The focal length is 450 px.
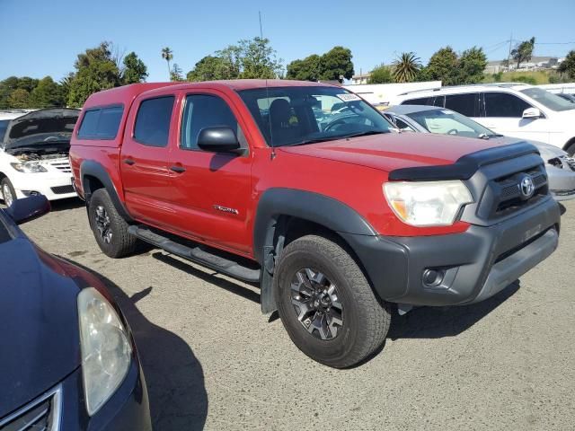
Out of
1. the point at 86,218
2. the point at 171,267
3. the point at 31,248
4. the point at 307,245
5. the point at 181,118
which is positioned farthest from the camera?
the point at 86,218

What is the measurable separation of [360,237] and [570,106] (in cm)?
745

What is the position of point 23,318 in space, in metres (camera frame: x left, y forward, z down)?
(1.03, 1.78, 0.40)

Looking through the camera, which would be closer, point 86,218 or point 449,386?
point 449,386

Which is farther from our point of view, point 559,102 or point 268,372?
point 559,102

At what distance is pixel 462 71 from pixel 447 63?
10.5 ft

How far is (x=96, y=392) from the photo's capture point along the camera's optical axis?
167cm

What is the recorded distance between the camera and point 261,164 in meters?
3.15

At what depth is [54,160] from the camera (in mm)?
8000

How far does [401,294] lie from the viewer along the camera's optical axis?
8.14ft

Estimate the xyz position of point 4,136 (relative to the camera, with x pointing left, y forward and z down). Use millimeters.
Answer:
(5417, 8656, -1519)

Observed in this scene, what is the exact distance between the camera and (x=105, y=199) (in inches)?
203

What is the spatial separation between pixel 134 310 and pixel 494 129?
7060mm

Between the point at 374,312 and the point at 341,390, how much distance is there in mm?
532

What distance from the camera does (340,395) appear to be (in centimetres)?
269

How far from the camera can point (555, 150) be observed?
20.1 feet

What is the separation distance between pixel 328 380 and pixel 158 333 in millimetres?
1465

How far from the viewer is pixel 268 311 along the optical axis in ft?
10.8

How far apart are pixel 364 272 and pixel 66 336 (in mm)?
1619

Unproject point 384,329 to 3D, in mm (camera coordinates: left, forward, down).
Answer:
(-583, 2734, 691)

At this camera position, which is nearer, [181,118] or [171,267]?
[181,118]

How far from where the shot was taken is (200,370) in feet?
9.93

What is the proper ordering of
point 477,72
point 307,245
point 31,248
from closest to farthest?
point 31,248 < point 307,245 < point 477,72
